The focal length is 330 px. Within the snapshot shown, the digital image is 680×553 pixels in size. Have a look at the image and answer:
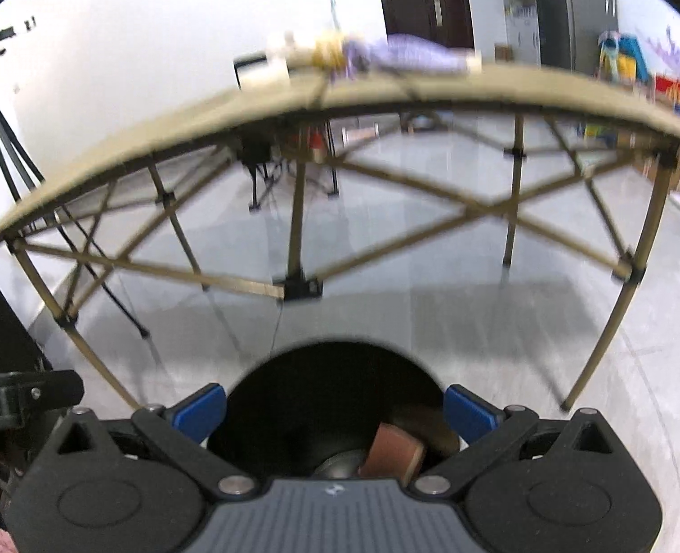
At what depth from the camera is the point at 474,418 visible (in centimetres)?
9.4

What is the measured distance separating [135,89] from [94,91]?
362 mm

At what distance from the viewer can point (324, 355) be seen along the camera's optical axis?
33.7cm

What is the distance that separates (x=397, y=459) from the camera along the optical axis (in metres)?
0.359

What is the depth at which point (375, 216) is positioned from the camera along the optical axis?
1067 millimetres

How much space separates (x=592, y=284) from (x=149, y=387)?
1.126 meters

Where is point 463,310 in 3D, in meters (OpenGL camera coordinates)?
(0.272, -0.072, -0.698)

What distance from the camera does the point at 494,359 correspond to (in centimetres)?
58.7

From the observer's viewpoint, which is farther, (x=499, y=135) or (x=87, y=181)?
(x=499, y=135)

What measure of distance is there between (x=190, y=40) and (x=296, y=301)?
1.951 meters

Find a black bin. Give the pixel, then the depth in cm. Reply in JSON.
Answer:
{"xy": [325, 388], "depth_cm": 36.7}

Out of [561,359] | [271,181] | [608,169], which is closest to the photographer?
[608,169]

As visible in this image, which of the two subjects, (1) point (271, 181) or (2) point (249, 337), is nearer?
(2) point (249, 337)

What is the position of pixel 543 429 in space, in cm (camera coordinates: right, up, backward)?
(5.7, -4.1, -7.3)

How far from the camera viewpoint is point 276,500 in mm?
48

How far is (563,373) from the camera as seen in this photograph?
0.528 meters

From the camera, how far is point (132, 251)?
1.043 ft

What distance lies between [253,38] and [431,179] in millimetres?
1264
